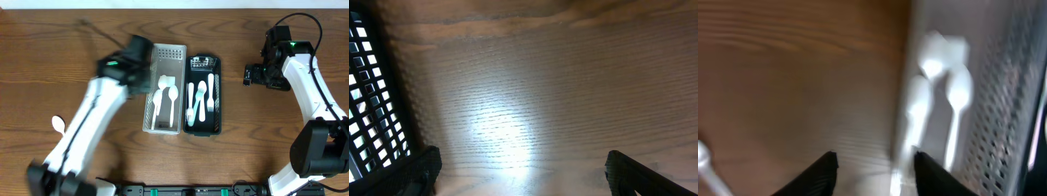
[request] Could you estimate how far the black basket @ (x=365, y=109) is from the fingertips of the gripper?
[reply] ~15.6 centimeters
